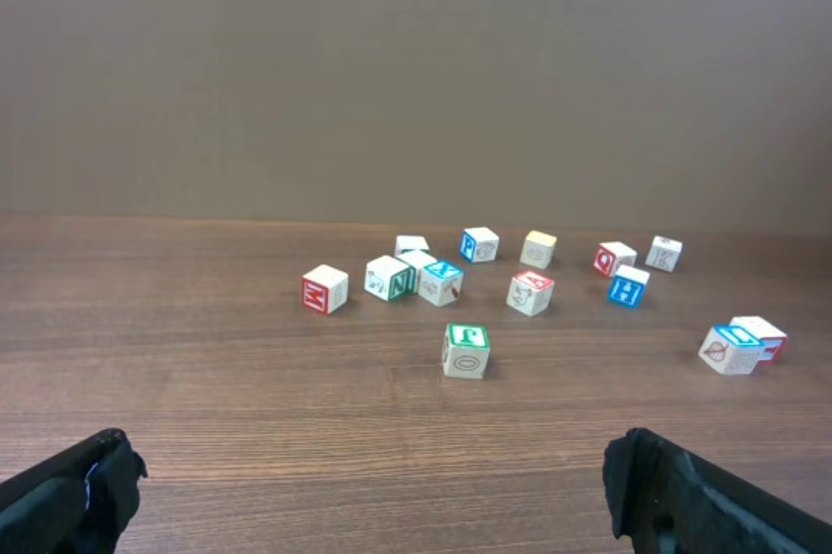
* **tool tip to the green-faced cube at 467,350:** 287 mm.
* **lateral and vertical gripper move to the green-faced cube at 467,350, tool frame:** Right by 66 mm / down by 140 mm.
